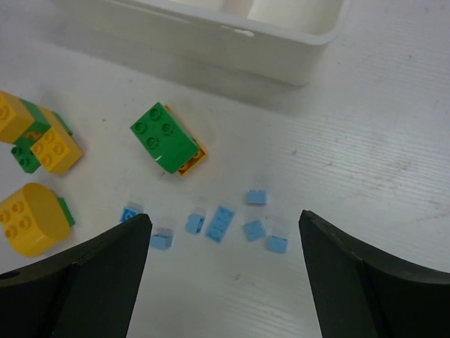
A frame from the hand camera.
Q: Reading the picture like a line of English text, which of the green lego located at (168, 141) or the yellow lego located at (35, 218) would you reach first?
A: The yellow lego.
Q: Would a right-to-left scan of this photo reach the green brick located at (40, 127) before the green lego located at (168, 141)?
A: No.
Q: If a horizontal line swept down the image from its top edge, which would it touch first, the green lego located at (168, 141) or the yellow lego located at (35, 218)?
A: The green lego.
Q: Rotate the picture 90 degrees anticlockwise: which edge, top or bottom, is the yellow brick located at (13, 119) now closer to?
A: Bottom.
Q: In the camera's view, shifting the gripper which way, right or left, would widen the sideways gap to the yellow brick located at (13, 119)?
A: Right.
